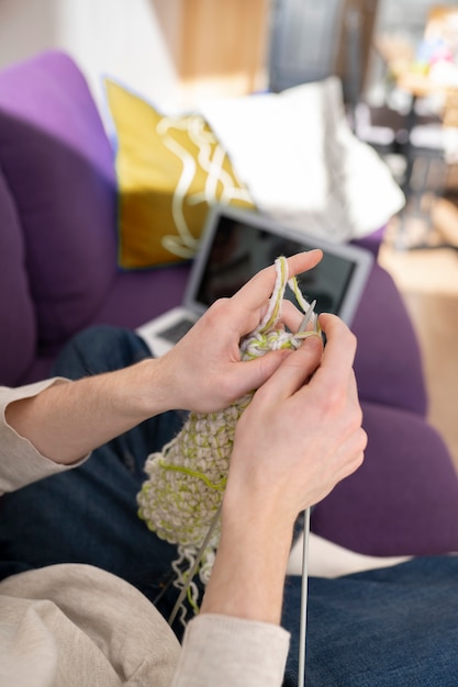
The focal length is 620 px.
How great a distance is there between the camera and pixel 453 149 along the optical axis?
8.96 ft

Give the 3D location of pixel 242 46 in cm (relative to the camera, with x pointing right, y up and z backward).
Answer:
(8, 183, -379)

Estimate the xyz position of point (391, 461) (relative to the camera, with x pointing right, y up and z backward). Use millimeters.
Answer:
(275, -200, -1043)

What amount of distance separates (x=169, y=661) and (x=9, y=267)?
77cm

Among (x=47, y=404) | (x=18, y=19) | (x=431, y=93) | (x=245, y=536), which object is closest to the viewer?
(x=245, y=536)

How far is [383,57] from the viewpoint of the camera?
10.1ft

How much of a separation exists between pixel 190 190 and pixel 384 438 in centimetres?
79

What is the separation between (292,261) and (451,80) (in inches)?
91.4

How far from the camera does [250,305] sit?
542mm

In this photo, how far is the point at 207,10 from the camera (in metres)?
3.45

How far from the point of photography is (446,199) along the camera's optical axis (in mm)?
3389

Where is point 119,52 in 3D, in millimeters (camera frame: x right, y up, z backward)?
(-447, 1186, -2506)

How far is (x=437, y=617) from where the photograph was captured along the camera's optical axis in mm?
712

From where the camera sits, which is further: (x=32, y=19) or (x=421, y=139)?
(x=421, y=139)

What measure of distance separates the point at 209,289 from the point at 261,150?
0.46 meters

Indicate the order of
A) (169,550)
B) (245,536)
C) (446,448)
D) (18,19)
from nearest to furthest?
(245,536)
(169,550)
(446,448)
(18,19)

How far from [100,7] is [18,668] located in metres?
2.31

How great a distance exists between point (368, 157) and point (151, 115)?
0.68m

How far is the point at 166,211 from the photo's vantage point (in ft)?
4.96

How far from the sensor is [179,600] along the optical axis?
63 cm

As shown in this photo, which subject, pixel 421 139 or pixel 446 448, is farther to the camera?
pixel 421 139

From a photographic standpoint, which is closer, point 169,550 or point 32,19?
point 169,550

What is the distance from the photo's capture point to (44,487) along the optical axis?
0.86 meters
